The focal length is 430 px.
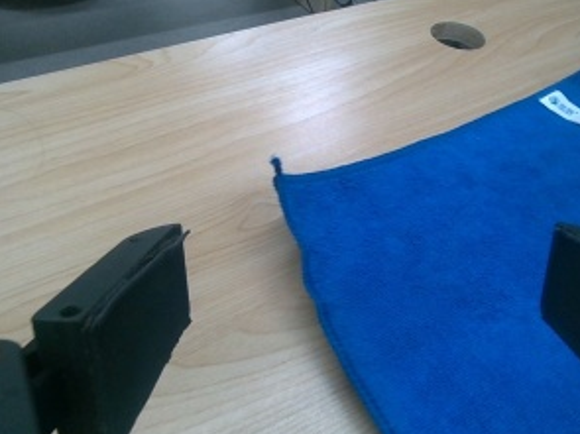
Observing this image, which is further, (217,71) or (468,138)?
(217,71)

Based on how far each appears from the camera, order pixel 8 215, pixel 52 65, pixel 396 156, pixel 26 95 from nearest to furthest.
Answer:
pixel 8 215, pixel 396 156, pixel 26 95, pixel 52 65

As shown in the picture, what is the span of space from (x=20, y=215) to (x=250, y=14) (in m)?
1.539

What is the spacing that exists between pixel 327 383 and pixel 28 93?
265 millimetres

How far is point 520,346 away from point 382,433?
0.241 ft

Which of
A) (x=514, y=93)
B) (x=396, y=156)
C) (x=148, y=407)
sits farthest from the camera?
(x=514, y=93)

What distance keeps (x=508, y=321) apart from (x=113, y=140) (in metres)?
0.238

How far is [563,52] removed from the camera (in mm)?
360

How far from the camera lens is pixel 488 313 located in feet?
0.622

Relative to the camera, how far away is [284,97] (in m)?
0.299

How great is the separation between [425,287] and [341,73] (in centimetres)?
19.0

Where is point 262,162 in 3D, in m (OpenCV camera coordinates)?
(-0.016, -0.033, 0.256)

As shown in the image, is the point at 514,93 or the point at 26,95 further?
the point at 514,93

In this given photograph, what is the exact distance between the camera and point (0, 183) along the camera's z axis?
239 mm

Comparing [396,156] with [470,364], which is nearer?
[470,364]

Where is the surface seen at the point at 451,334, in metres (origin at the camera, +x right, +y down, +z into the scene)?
(0.072, 0.052, 0.184)

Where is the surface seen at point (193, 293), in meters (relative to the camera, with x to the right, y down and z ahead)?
(-0.044, 0.035, 0.199)

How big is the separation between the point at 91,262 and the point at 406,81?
0.806ft

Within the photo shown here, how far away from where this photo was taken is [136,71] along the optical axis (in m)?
0.311

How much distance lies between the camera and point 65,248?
8.39 inches

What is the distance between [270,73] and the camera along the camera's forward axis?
1.041 feet

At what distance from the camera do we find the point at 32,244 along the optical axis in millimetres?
214

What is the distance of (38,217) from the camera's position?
22.5 centimetres
